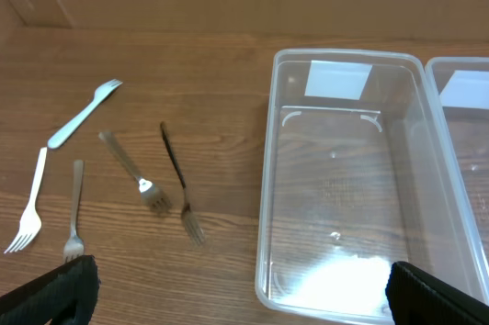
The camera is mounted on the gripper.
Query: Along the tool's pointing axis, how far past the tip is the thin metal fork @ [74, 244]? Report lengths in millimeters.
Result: 212
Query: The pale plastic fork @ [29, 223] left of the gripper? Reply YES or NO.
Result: YES
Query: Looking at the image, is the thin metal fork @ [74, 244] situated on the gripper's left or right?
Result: left
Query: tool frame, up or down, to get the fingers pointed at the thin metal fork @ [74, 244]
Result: down
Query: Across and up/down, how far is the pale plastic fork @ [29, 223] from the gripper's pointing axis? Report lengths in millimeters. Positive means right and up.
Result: -274, -160
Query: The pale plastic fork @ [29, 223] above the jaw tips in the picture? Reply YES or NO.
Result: YES
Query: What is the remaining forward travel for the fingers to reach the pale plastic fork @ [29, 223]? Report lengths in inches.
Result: 9.3
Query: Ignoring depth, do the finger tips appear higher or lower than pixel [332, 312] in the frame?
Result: higher
